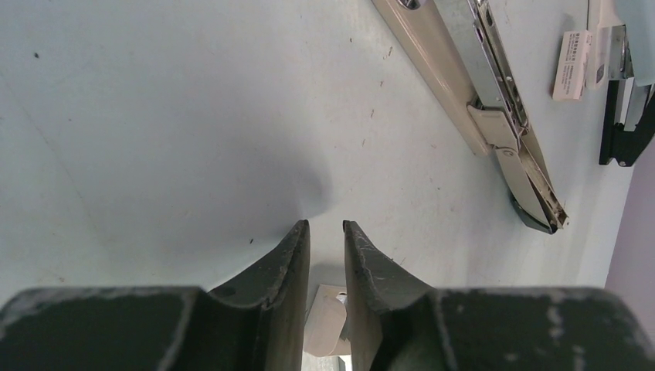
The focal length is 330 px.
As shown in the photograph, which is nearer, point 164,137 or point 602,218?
point 164,137

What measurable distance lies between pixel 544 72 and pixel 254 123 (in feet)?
0.86

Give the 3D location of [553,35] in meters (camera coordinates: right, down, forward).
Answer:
(0.184, -0.124, 0.270)

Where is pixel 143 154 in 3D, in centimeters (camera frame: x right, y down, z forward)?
(-6.0, -1.1, 10.6)

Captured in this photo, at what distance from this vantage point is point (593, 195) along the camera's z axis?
449 millimetres

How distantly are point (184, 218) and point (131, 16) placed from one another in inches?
2.58

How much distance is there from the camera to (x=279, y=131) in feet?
0.44

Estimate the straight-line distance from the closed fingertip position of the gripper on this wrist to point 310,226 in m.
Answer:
0.01

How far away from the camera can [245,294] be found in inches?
2.77

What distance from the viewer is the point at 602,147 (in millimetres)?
420

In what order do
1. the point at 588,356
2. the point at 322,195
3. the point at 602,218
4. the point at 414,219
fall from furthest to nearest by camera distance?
the point at 602,218
the point at 414,219
the point at 322,195
the point at 588,356

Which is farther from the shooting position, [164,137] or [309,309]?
[309,309]

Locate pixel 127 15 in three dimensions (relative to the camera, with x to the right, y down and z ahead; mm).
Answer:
(-59, -50, 96)

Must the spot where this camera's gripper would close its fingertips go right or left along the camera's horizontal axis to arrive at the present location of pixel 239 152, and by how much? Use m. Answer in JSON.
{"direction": "left", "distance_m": 0.033}

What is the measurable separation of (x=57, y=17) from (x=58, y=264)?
70 millimetres

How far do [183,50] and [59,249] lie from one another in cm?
7.2

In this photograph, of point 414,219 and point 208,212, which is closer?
point 208,212

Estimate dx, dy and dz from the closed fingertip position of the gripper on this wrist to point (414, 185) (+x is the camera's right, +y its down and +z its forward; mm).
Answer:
(52, -19, 48)

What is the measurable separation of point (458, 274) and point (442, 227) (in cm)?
5.4

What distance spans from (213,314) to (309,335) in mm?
134

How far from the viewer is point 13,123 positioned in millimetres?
86

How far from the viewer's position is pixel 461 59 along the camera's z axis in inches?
6.62

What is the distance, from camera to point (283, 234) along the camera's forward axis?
147mm

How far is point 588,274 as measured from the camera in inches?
21.05

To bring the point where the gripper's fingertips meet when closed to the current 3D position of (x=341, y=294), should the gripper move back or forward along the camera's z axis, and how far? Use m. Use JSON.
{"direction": "forward", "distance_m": 0.022}

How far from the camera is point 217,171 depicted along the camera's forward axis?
123 millimetres

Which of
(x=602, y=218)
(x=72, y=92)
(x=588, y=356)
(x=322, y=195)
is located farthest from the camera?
(x=602, y=218)
